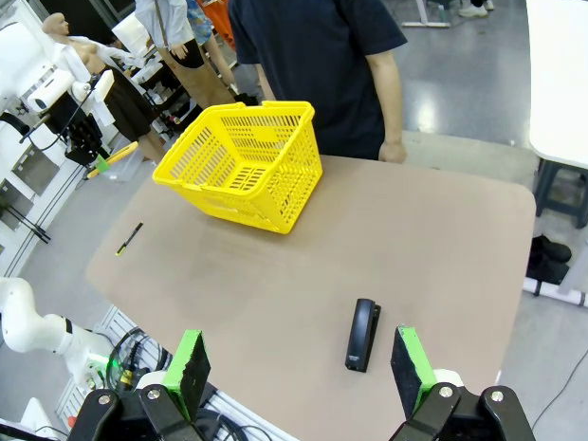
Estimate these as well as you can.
Need to know the nearer one: the spot at pixel (515, 349) or the spot at pixel (42, 272).
(A) the spot at pixel (42, 272) (B) the spot at pixel (515, 349)
(B) the spot at pixel (515, 349)
Need to know the nearer one: the spot at pixel (303, 373) or the spot at pixel (264, 68).
(A) the spot at pixel (264, 68) (B) the spot at pixel (303, 373)
(B) the spot at pixel (303, 373)
Need to know the nearer one: the spot at pixel (350, 427) or the spot at pixel (363, 197).
(A) the spot at pixel (350, 427) (B) the spot at pixel (363, 197)
(A) the spot at pixel (350, 427)
how far away is the spot at pixel (224, 389) from the camera in this shot
(A) 23.6 inches (B) 43.1 inches
(A) 23.6 inches
Compute the norm of the vector from the spot at pixel (515, 349) to the spot at pixel (363, 197).
(A) 39.4 inches (B) 83.7 inches
(A) 39.4 inches
how far is the spot at pixel (42, 272) from the spot at pixel (264, 68) in real life
(A) 141.2 inches (B) 93.3 inches
(A) 141.2 inches
What's the 3D distance the spot at pixel (303, 373) to the spot at pixel (224, 389)?
(A) 1.1 inches (B) 6.6 inches (C) 2.0 inches (D) 3.6 inches
(B) 6.6 inches
